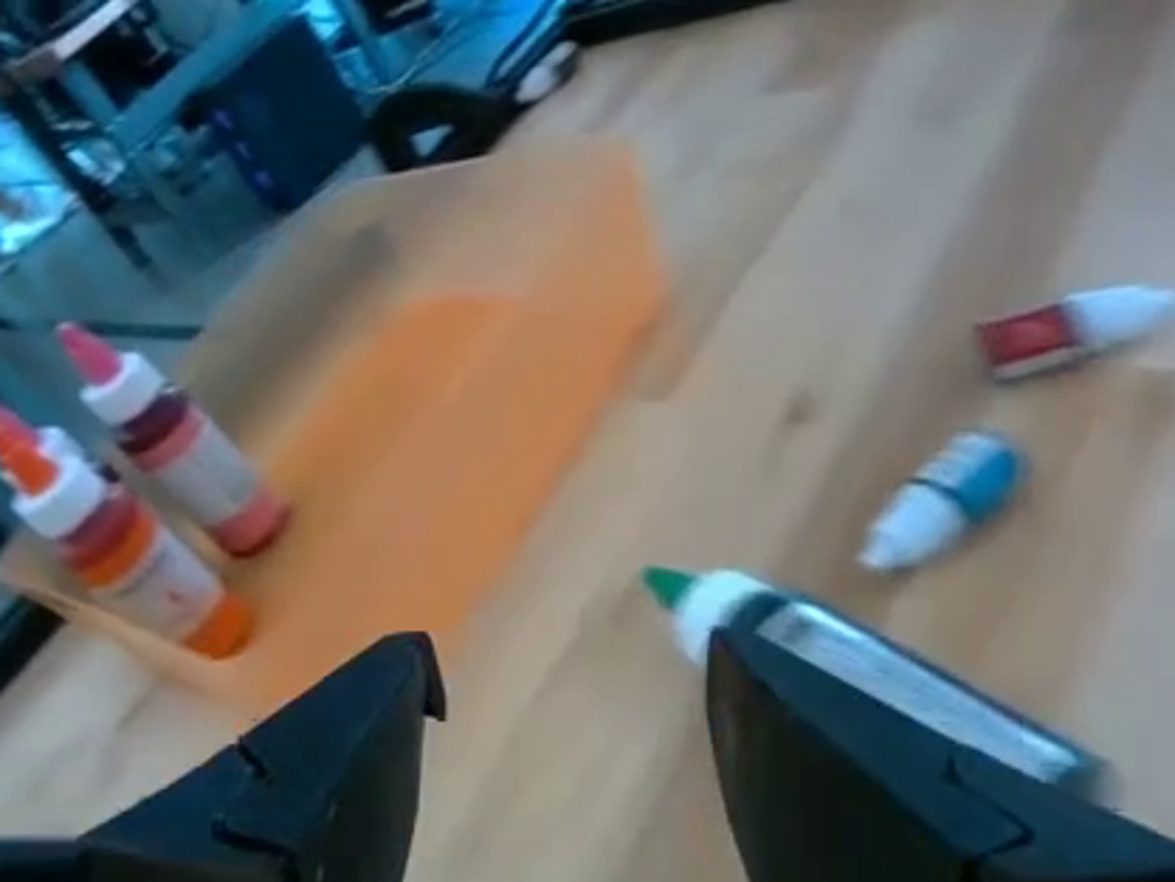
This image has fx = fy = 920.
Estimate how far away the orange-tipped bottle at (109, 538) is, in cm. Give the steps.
Physical size ≈ 3.1 cm
Endpoints: (77, 571), (143, 505)
Apparent size = √((143 − 77)² + (571 − 505)²) = 93 px
Distance from the camera = focal length × physical size / apparent size = 920 × 3.1 / 93 = 30.7 cm
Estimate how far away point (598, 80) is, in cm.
57.6
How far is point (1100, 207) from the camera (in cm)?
30.0
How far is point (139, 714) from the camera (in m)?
0.364
